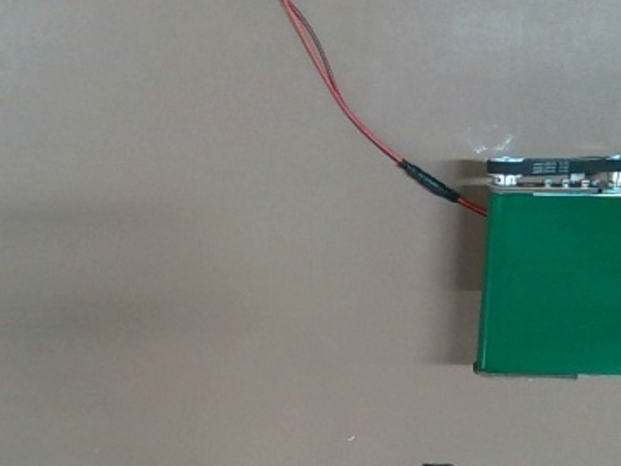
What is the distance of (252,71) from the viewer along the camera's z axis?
569mm

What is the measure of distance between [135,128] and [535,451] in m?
0.481

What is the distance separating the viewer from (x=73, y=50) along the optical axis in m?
0.562

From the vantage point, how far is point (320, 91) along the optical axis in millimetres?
573

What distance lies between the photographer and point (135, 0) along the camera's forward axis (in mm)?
554

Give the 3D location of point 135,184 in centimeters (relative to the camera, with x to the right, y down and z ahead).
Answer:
(-15.7, -4.3, 58.8)

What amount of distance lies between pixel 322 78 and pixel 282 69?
0.035 m

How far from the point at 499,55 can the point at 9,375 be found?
536 mm

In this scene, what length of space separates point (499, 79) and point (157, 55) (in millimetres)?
292

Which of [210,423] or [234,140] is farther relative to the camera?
[210,423]

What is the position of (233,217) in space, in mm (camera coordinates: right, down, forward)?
(-70, -14, 596)

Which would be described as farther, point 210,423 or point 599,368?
point 210,423

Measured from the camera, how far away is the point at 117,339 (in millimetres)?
619

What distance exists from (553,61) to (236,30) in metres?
0.267

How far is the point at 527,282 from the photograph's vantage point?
21.30 inches

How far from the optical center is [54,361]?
623mm

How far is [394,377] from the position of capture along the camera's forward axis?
63.0 centimetres

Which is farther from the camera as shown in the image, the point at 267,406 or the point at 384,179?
the point at 267,406

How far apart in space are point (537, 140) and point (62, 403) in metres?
0.502

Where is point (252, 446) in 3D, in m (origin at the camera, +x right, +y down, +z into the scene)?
(-0.057, 0.207, 0.644)

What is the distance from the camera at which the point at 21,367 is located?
2.048ft
